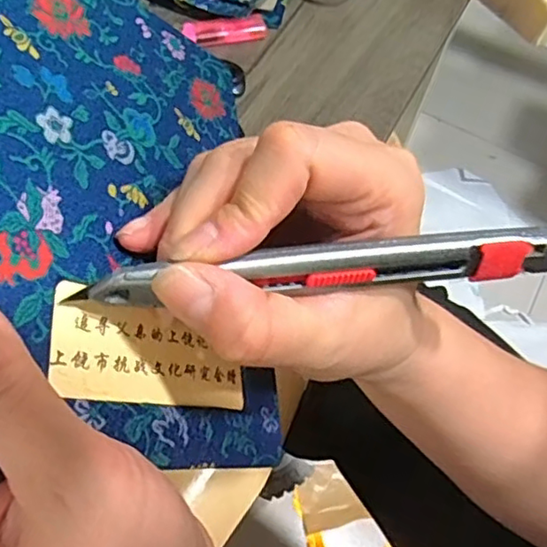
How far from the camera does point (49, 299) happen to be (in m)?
0.169

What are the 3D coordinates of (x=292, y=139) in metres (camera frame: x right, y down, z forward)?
(0.005, -0.036, 0.163)

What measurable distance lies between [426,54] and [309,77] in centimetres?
10.3

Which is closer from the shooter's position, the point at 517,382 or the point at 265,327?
the point at 265,327

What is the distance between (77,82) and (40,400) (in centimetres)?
11.1

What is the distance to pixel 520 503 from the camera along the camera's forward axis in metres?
0.312

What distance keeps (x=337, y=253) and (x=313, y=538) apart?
2.883 feet

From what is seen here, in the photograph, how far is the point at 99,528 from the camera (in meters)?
0.134

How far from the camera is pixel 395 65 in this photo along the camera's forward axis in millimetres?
475

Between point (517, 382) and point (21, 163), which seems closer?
point (21, 163)

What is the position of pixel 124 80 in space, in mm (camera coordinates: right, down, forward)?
(-55, -70, 220)

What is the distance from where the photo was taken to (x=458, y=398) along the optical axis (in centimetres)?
26.4

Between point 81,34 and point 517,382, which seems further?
point 517,382

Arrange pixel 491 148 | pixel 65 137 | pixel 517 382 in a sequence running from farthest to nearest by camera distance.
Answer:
1. pixel 491 148
2. pixel 517 382
3. pixel 65 137

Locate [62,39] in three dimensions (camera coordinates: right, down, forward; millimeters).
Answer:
(-71, -79, 200)

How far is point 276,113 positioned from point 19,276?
29.5 centimetres

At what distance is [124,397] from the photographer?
0.181 m

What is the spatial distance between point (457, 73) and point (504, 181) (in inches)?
12.98

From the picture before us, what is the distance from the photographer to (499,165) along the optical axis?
142.2 centimetres

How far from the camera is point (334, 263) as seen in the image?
182 millimetres

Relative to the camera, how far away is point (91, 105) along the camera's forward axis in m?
0.201

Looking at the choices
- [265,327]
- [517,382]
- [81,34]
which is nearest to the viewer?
[265,327]

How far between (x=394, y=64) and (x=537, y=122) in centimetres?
123.4
